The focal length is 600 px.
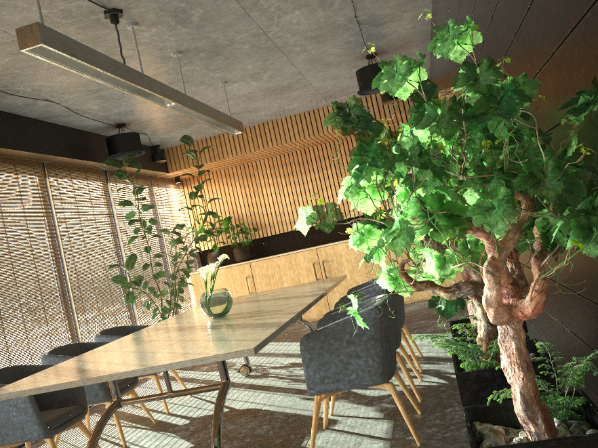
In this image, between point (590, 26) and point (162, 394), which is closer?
point (590, 26)

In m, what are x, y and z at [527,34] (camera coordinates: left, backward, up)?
(-0.87, -2.29, 0.72)

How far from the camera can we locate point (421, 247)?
7.95 feet

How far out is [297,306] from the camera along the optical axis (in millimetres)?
4900

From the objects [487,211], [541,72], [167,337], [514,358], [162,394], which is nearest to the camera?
[487,211]

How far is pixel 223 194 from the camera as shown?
11443 millimetres

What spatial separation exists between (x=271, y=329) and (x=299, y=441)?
109 cm

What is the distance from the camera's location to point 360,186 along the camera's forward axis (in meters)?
1.62

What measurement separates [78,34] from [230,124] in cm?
224

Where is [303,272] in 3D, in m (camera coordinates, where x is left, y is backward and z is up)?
(-0.08, -10.54, -0.85)

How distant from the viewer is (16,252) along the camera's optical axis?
658 cm

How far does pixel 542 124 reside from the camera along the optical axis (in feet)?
7.83

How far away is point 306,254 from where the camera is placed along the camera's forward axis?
34.5 feet

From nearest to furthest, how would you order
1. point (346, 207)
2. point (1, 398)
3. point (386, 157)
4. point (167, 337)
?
point (386, 157) < point (1, 398) < point (167, 337) < point (346, 207)

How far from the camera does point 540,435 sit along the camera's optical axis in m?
1.48

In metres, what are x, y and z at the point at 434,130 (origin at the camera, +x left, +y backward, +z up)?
(-0.29, -1.31, 0.20)

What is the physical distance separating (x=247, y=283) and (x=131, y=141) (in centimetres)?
367

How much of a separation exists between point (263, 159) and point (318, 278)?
2.52 meters

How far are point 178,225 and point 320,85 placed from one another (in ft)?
9.88

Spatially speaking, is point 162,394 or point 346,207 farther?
point 346,207

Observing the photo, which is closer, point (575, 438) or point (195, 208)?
point (575, 438)

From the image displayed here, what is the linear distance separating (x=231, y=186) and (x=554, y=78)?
31.5 ft

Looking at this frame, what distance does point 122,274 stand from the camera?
8.67 meters
